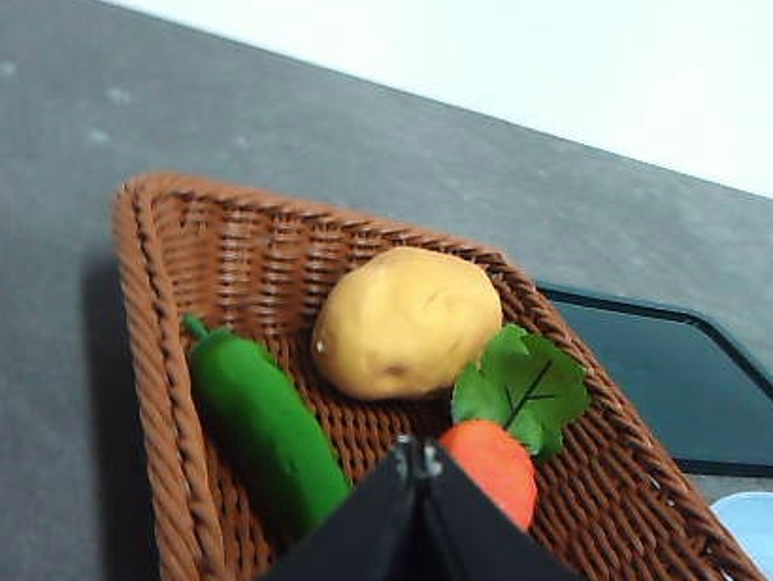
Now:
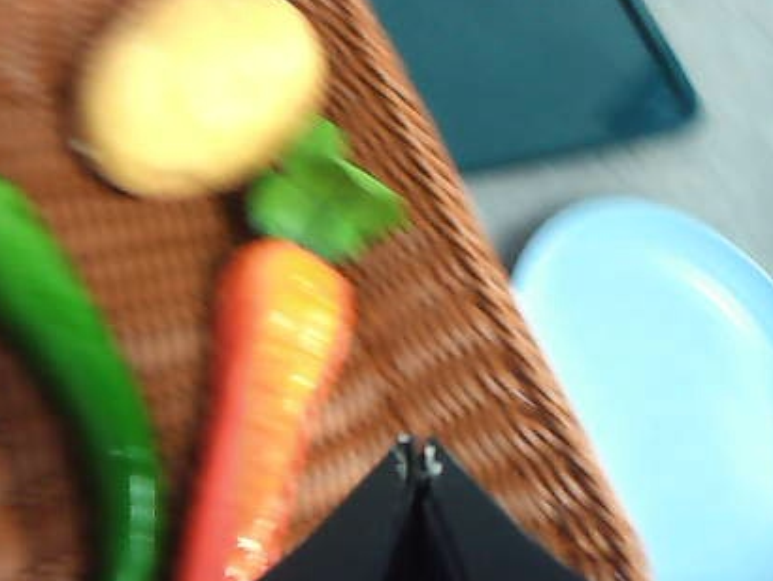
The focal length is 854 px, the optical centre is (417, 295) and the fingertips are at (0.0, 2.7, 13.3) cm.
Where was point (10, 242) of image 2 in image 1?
[262, 376]
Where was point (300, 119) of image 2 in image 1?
[491, 335]
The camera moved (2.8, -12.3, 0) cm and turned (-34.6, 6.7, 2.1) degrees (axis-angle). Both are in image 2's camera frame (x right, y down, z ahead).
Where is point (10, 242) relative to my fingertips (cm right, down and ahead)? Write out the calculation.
Match in image 1: (262, 376)
Lens distortion: small
With the camera's turn undone = (262, 376) rotated by (34.6, -6.7, -2.1) degrees = (116, -180)
Disparity in y = -180 − 242 = -422 px
Pixels from centre = -180 − 295 = -475 px
Depth = (focal length × move down − pixels from centre × move ahead) ÷ disparity = (854 × (-12.3) − (-475) × 0) ÷ (-422) = (-10504.2 − 0) ÷ (-422) = -10504.2 ÷ (-422) = 24.9 cm
Right of the camera = (x − centre x) × depth ÷ focal length = (10 − 417) × 24.9 ÷ 854 = -11.9 cm
Down from the camera = (y − centre y) × depth ÷ focal length = (242 − 295) × 24.9 ÷ 854 = -1.5 cm
From the fingertips = (right, down, depth) − fingertips = (-11.9, -1.5, 24.9) − (0.0, 2.7, 13.3) = (-11.9, -4.2, 11.6) cm
Is that point where the fingertips would close? no
